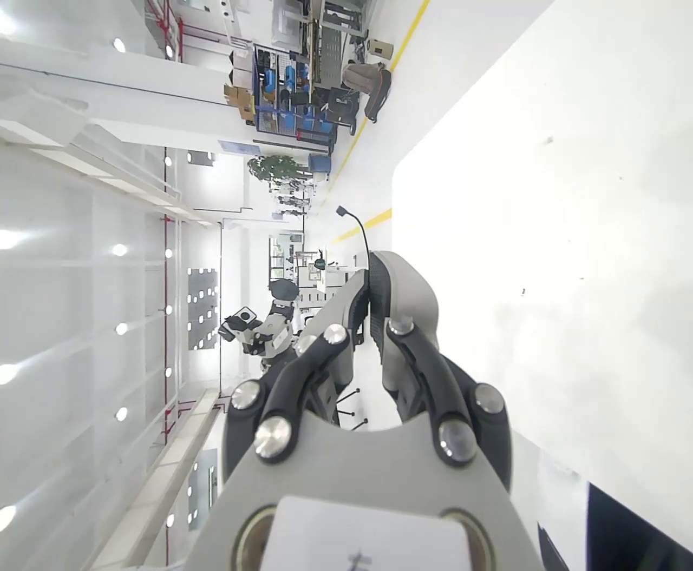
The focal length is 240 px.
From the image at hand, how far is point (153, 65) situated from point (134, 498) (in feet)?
26.71

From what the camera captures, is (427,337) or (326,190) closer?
(427,337)

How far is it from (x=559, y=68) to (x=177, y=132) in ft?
17.87

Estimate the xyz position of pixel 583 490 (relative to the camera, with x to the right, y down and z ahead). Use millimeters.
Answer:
(460, 476, 512)

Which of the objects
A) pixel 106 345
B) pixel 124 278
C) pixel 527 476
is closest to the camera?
pixel 527 476

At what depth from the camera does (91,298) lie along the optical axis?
446.6cm

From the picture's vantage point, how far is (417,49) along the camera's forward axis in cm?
199.6

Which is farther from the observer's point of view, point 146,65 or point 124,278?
point 124,278

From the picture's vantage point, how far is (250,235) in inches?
289.09

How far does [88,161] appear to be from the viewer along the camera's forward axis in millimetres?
3911

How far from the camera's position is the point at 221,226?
7.18 m

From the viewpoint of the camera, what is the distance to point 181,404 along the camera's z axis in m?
6.67

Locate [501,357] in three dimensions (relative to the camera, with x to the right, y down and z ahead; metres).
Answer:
(0.213, 0.145, 0.383)

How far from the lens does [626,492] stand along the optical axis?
9.32 inches

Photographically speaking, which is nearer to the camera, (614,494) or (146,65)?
(614,494)

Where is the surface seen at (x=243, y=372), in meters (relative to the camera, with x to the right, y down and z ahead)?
(-3.624, 3.099, 7.028)

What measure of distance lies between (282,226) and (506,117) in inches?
305.55

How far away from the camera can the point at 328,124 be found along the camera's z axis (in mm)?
4669

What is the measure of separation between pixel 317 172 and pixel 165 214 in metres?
4.68

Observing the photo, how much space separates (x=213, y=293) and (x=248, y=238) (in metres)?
1.90

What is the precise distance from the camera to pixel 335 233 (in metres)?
4.90

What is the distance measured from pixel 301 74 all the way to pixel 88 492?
26.425 feet

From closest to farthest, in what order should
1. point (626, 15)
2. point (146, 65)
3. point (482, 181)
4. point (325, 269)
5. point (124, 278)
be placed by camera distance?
1. point (626, 15)
2. point (482, 181)
3. point (325, 269)
4. point (146, 65)
5. point (124, 278)
